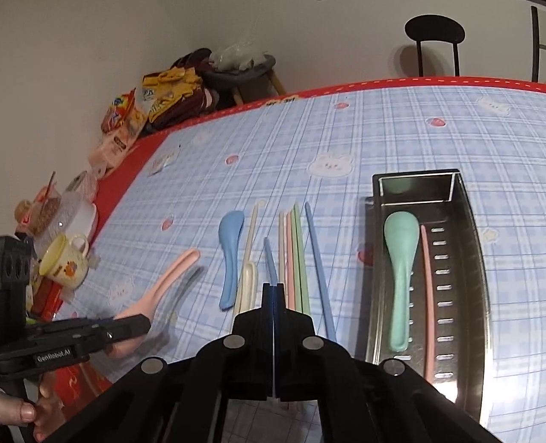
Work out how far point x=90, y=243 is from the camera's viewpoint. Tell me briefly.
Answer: About 50.6 cm from the camera.
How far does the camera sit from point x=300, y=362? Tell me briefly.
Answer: Looks like 7.3 cm.
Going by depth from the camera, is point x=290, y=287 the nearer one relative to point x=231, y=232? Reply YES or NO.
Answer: YES.
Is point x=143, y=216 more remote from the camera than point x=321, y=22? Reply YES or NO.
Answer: NO.
